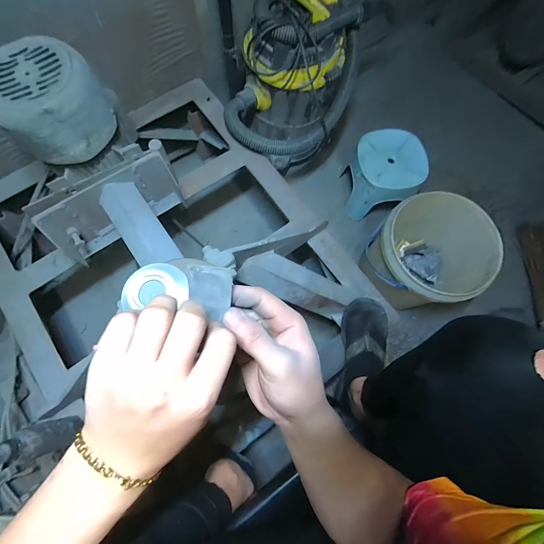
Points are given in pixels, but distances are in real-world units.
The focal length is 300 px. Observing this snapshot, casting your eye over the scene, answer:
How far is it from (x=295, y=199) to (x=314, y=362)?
58.8 centimetres

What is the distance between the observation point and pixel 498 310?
2.973 ft

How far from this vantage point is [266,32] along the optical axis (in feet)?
2.349

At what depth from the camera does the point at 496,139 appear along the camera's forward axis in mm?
1165

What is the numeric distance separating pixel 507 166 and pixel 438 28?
623 millimetres

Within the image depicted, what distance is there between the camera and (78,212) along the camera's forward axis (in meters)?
0.639

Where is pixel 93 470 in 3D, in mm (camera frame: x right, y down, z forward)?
(-109, 121, 177)

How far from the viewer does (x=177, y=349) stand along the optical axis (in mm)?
171

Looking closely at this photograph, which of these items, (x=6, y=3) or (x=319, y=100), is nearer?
(x=6, y=3)

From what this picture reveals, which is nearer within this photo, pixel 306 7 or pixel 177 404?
pixel 177 404

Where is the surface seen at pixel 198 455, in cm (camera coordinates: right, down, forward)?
(-14.3, 35.8, 57.2)

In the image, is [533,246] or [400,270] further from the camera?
[533,246]

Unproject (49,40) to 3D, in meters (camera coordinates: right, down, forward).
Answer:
(-0.371, -0.386, 0.491)

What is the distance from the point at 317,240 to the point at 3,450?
683 mm

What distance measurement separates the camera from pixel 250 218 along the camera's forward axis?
3.328 ft

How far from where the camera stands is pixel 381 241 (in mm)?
750

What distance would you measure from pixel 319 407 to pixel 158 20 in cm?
89.5

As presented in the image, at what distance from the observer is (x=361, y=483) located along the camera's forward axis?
28.1cm

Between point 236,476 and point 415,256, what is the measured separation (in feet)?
2.512

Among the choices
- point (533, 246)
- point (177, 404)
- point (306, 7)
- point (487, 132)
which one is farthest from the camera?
point (487, 132)

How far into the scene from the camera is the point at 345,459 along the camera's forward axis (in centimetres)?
27.4

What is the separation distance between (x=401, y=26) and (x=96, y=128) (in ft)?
4.509

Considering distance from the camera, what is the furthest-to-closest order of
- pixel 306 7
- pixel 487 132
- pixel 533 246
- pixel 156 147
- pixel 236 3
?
pixel 487 132 → pixel 533 246 → pixel 236 3 → pixel 306 7 → pixel 156 147
